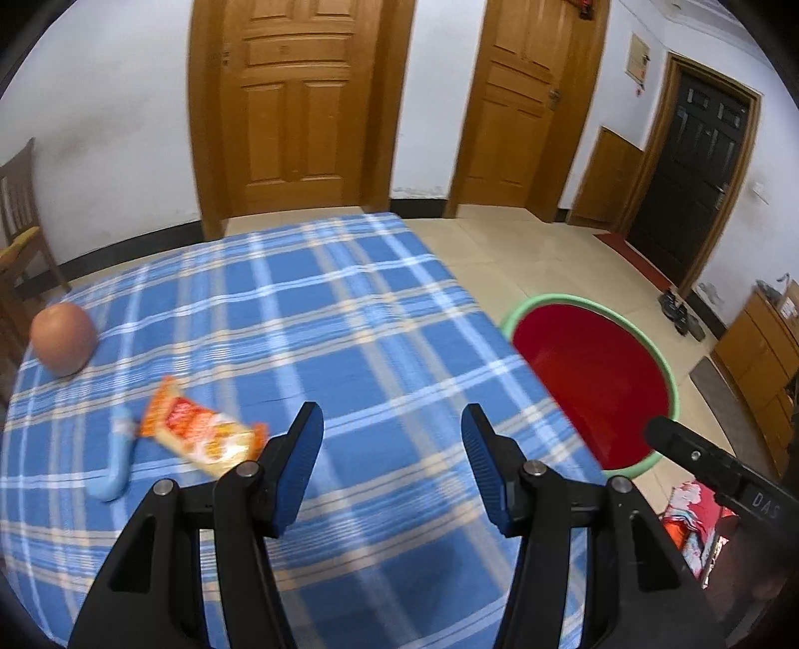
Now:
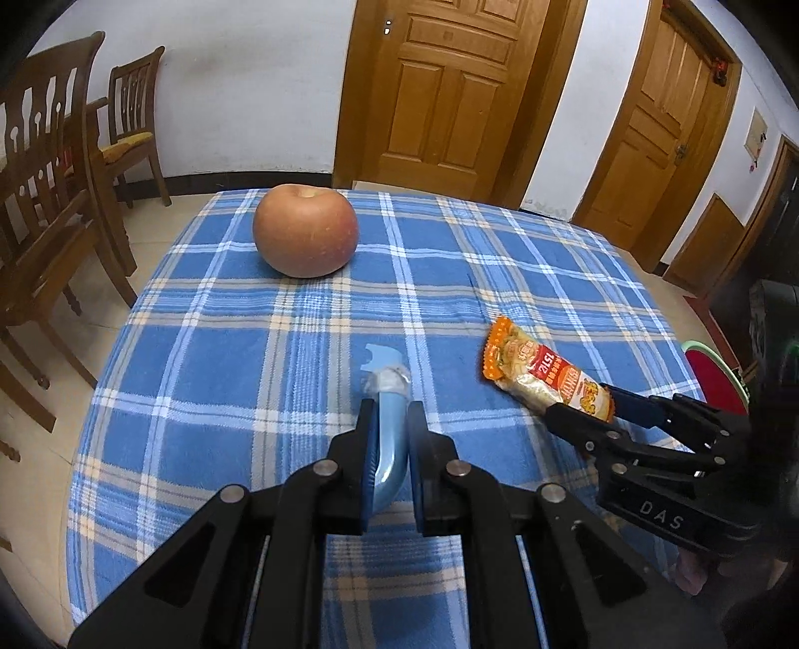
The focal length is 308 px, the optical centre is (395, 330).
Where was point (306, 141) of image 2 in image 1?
[170, 197]
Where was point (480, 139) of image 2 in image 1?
[336, 143]
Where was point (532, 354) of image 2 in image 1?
[167, 408]
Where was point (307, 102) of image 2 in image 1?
[162, 158]
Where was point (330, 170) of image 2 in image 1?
[198, 217]
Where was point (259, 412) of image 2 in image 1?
[51, 476]
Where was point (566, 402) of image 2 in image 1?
[186, 451]
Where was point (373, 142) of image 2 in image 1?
[235, 176]
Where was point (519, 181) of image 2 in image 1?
[381, 173]
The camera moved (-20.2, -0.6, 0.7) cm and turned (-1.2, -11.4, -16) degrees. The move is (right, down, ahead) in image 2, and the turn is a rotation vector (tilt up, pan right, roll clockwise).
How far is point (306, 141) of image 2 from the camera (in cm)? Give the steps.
In image 1: (170, 197)
Lens distortion: too large to triangulate
Depth ≈ 120.6 cm
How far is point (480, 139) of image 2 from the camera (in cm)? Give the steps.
In image 1: (336, 143)
Lens distortion: too large to triangulate
Depth ≈ 137.3 cm
